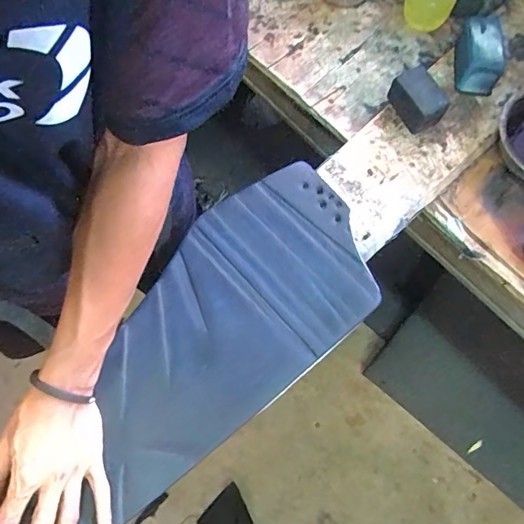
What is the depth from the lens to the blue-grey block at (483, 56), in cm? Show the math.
Opposite edges: (481, 16), (480, 96)
Actual size across the view ~ 10.3 cm
Size in pixels = sqrt((481 - 480)**2 + (96 - 16)**2) = 80 px
Focal length ~ 470 px
Depth = focal length * actual size / size in pixels = 470 * 10.3 / 80 = 60.5 cm
